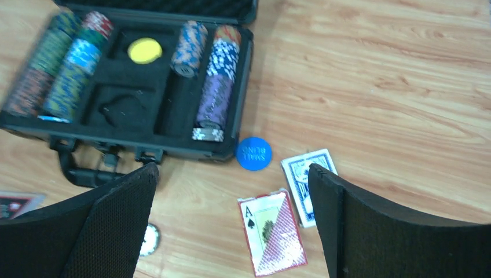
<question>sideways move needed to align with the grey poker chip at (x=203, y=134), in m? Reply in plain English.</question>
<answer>Approximately 0.043m left.</answer>
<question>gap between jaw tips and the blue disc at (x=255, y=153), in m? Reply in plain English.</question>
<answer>0.210m.</answer>
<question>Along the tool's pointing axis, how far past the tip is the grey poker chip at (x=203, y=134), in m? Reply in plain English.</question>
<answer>Around 0.118m to go.</answer>
